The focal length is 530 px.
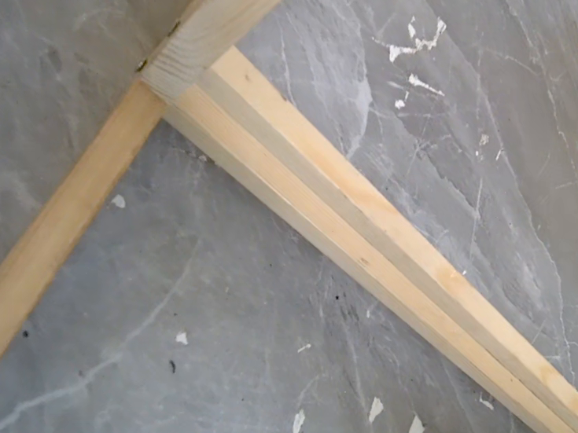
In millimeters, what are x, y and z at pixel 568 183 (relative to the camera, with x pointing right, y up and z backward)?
(213, 23, -375)

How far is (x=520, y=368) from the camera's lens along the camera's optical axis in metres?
0.237

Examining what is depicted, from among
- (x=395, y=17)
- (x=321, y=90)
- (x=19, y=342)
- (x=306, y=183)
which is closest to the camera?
(x=19, y=342)

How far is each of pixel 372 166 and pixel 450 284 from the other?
7.4 cm

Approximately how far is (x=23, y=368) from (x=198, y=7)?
11.0cm

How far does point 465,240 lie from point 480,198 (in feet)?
0.103

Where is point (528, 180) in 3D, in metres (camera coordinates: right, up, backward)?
(0.165, 0.023, -0.344)

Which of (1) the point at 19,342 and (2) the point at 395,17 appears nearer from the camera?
(1) the point at 19,342

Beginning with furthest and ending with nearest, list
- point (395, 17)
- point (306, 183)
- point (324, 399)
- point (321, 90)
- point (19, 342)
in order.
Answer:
point (395, 17) > point (321, 90) > point (324, 399) > point (306, 183) > point (19, 342)

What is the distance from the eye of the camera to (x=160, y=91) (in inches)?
6.90

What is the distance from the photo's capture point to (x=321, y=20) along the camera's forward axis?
0.845ft

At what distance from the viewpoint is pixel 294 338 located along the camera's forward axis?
0.218 m

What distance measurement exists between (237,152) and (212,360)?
72 millimetres

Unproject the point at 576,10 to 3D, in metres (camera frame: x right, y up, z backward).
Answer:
(0.245, 0.163, -0.427)

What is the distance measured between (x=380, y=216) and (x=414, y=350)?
0.091m

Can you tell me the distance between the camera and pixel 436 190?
28.7 cm

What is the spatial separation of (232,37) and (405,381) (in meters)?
0.175

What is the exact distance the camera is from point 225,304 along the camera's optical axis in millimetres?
204

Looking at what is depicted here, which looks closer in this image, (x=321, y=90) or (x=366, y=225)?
(x=366, y=225)

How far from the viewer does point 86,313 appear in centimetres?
17.7

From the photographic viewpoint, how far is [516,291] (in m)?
0.314

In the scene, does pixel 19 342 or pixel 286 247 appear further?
pixel 286 247

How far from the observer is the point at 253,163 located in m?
0.196
